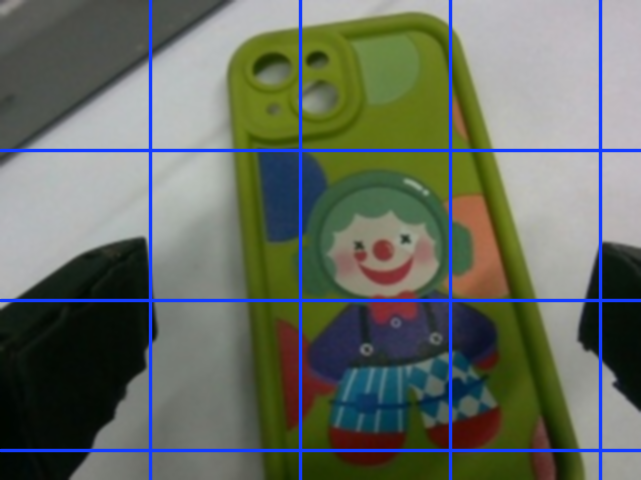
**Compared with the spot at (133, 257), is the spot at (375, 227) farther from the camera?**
yes

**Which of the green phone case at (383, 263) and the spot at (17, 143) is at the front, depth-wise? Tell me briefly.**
Should be the green phone case at (383, 263).

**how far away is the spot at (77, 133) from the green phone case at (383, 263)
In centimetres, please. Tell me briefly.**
Looks like 11 cm.

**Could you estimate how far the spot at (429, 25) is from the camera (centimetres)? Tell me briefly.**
Depth: 14 cm.

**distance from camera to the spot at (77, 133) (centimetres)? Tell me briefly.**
Around 15 cm.

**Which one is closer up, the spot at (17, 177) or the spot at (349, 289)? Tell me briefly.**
the spot at (349, 289)

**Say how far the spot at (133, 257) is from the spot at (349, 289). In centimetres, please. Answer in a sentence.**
It's about 6 cm.

